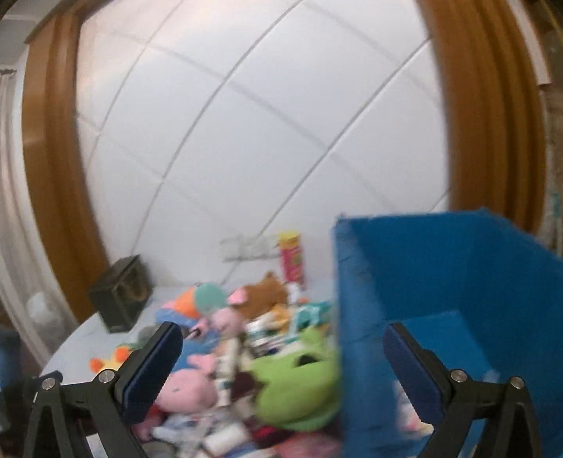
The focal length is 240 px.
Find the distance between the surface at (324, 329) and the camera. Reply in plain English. I'd estimate 51.1 cm.
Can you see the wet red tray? no
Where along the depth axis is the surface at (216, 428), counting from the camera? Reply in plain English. Somewhere near 32.6 cm.
